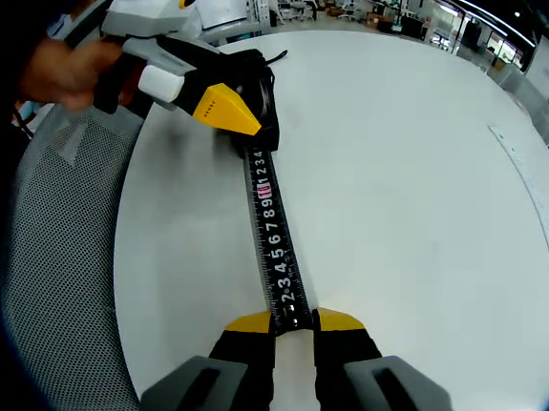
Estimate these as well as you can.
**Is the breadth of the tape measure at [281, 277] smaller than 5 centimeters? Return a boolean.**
True

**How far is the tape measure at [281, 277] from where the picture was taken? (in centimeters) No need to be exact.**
Depth: 12 centimeters.

